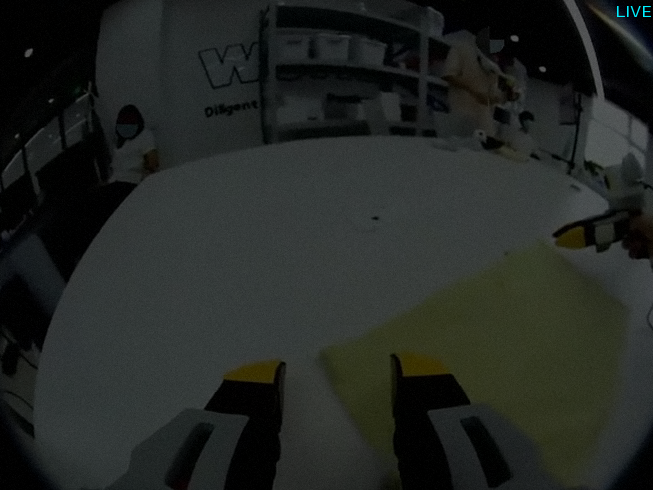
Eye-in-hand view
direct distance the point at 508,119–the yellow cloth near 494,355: 471.1 cm.
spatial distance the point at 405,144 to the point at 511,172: 39.6 cm.
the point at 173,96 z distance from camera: 152.2 cm.
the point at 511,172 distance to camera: 58.3 cm.
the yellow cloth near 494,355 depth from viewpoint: 12.7 cm.
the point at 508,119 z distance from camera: 277.7 cm.
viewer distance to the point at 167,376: 12.2 cm.
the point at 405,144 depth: 74.4 cm.
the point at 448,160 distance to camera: 59.4 cm.
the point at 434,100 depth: 261.8 cm.
